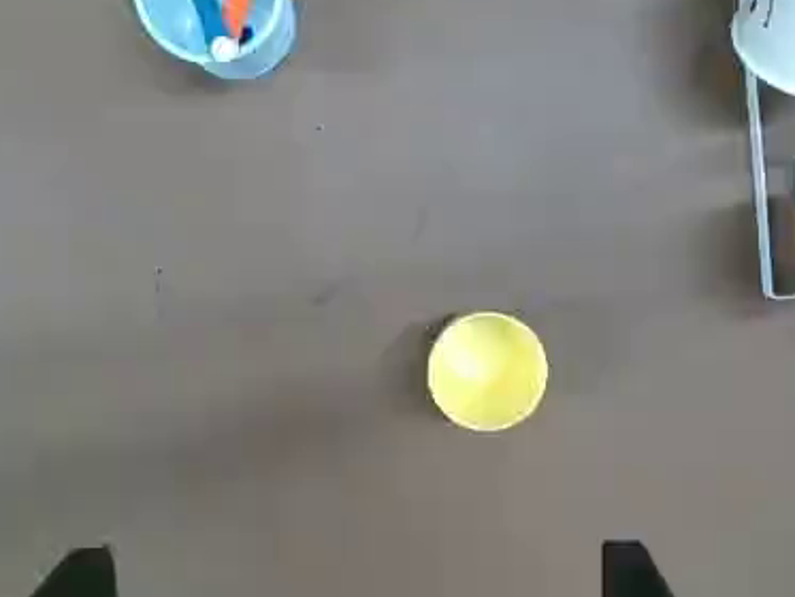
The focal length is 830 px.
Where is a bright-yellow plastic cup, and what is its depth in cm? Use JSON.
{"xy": [487, 363], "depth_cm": 54.5}
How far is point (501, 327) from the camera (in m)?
0.535
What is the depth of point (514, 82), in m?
0.586
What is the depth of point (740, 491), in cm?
61.5
